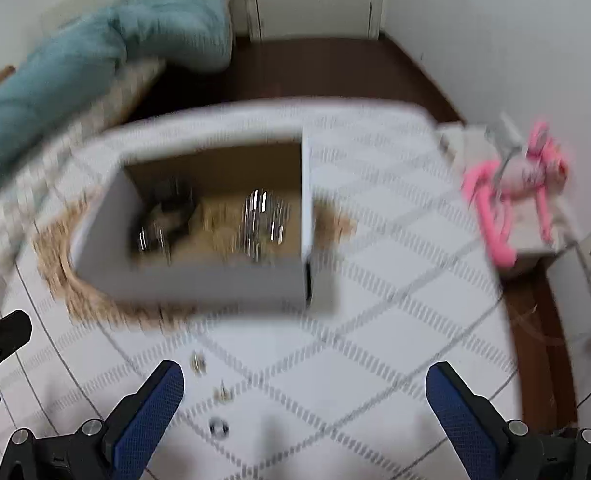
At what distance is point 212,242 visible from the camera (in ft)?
0.859

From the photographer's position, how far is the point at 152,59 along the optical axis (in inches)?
27.64

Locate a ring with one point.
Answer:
[219, 427]

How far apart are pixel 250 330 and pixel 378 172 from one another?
0.683 feet

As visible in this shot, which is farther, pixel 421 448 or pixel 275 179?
pixel 275 179

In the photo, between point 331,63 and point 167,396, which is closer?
point 167,396

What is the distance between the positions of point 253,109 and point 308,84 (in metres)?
1.116

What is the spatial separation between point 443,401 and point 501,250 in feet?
1.675

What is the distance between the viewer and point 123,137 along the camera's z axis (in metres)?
0.395

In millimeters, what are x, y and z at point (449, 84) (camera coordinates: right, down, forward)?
(662, -718, 1061)

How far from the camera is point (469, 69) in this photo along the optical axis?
2.820ft

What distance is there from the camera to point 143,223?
10.64 inches

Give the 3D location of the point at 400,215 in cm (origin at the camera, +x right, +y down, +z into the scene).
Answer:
(9.9, -2.5, 27.2)

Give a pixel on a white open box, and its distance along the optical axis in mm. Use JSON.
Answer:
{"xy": [209, 285], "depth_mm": 192}

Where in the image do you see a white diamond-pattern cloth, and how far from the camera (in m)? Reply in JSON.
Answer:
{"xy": [355, 338], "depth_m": 0.209}

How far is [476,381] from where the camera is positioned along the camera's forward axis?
0.179m

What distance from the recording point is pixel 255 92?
1304 mm

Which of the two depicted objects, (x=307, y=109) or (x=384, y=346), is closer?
(x=384, y=346)

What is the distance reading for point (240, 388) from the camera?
192 millimetres

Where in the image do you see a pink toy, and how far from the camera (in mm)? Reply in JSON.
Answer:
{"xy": [514, 193], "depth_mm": 592}

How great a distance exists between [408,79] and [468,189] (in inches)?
44.28
